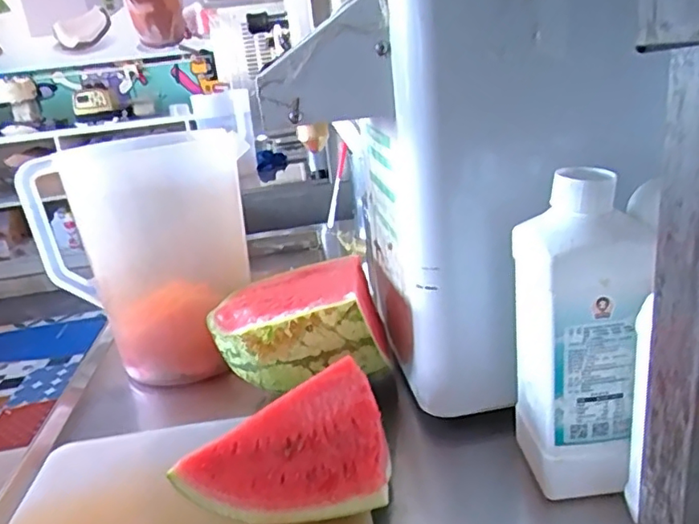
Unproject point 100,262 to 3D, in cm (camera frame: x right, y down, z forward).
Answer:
(-27.2, 0.0, 62.6)

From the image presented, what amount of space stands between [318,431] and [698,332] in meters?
0.276

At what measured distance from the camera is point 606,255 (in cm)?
36.3

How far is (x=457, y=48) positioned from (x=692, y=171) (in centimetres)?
42.4

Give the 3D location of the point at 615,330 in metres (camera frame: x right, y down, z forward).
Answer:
(0.178, 0.046, 0.383)

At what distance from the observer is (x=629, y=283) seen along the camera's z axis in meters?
0.370

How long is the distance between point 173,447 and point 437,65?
0.487 metres

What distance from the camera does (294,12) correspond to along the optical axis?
5.627 feet

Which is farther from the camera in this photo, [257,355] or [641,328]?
[257,355]

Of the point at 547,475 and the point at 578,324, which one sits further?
the point at 547,475

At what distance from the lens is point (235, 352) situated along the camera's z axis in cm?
54.5

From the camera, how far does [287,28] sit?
176.0cm

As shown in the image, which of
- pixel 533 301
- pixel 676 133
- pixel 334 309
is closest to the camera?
pixel 676 133

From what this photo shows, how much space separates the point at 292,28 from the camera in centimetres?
174.3

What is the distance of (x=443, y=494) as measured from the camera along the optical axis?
56.4 centimetres

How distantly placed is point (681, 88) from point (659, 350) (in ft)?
0.335

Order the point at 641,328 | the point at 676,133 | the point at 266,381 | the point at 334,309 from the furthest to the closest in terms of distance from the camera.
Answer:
the point at 266,381, the point at 334,309, the point at 641,328, the point at 676,133

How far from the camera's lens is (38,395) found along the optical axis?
8.070ft

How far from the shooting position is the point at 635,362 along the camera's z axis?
385mm

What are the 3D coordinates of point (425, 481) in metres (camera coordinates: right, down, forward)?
(0.076, 0.219, 0.574)

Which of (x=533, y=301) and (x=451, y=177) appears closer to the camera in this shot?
(x=533, y=301)

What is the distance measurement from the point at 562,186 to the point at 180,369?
0.461 meters

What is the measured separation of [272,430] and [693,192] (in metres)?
0.323
